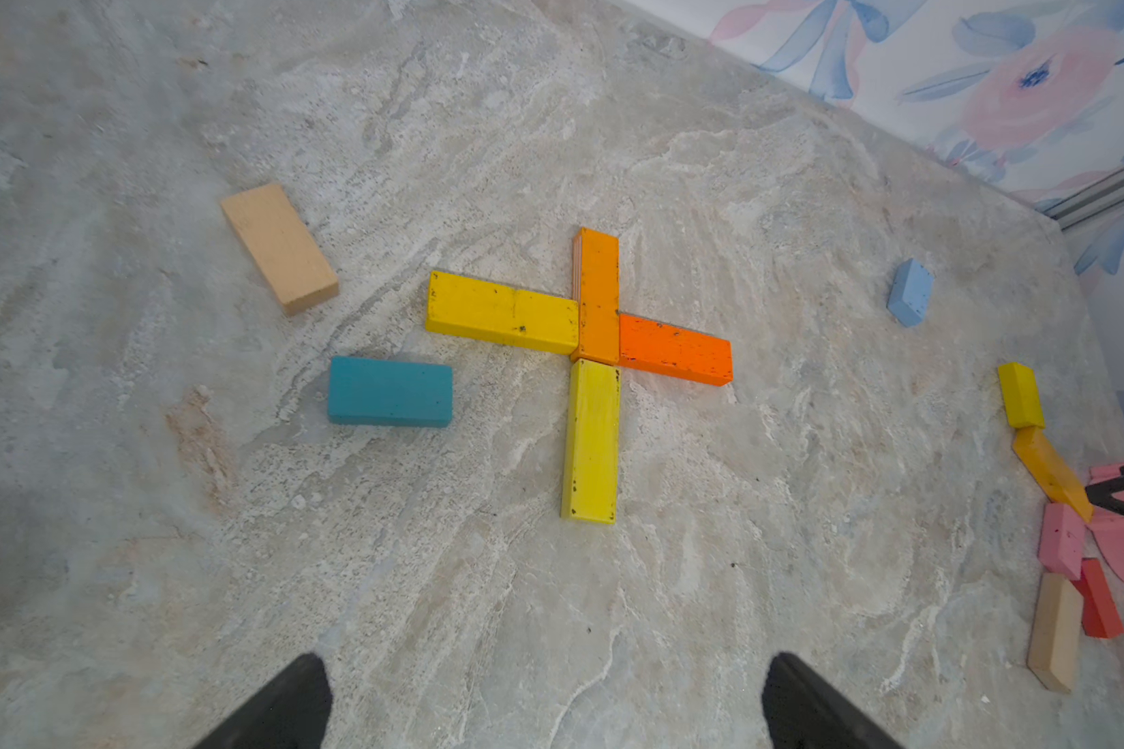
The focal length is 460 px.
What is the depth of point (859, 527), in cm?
34.0
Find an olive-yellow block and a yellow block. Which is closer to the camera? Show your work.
Olive-yellow block: at (1020, 391), depth ≈ 44.5 cm
Yellow block: at (474, 309), depth ≈ 25.6 cm
Depths: 25.6 < 44.5
Closer to the camera: yellow block
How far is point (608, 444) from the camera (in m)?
0.266
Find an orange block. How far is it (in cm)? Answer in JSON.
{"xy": [661, 348], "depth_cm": 29.9}
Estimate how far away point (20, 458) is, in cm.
18.4
